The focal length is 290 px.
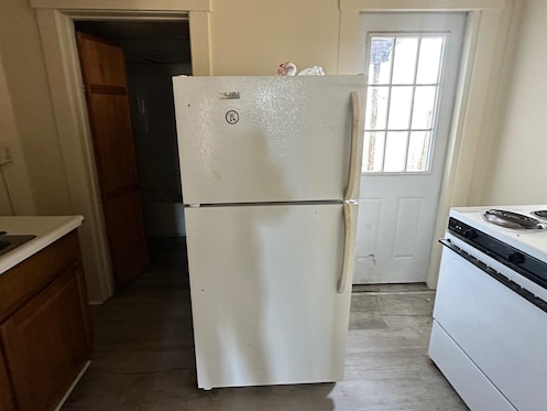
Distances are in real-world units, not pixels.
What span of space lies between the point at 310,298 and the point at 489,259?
0.80 m

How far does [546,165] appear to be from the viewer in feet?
5.88

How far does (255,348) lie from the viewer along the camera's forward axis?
154 centimetres

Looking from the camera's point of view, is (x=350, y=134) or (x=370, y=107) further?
(x=370, y=107)

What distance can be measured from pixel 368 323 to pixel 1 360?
6.57 feet

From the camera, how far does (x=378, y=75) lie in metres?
2.10

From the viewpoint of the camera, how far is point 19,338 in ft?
3.77

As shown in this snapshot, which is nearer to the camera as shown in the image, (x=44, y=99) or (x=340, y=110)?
(x=340, y=110)

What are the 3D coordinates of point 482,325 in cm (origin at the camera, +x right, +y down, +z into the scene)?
(93, 53, 141)

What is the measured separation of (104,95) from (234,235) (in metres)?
1.62

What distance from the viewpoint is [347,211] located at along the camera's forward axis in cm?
134

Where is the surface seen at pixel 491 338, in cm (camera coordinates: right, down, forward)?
(93, 57, 136)

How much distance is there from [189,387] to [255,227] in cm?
101

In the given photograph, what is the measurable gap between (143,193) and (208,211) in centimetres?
243

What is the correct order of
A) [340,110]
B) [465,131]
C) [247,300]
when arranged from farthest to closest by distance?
1. [465,131]
2. [247,300]
3. [340,110]

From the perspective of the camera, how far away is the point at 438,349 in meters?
1.74

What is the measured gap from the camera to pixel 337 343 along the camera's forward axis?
5.18ft

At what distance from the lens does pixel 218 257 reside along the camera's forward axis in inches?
53.8

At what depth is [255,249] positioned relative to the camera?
4.52ft

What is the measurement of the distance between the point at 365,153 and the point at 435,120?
54 centimetres

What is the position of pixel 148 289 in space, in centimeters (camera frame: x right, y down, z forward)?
(-107, 70, 249)

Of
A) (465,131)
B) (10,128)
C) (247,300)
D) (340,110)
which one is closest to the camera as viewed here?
(340,110)
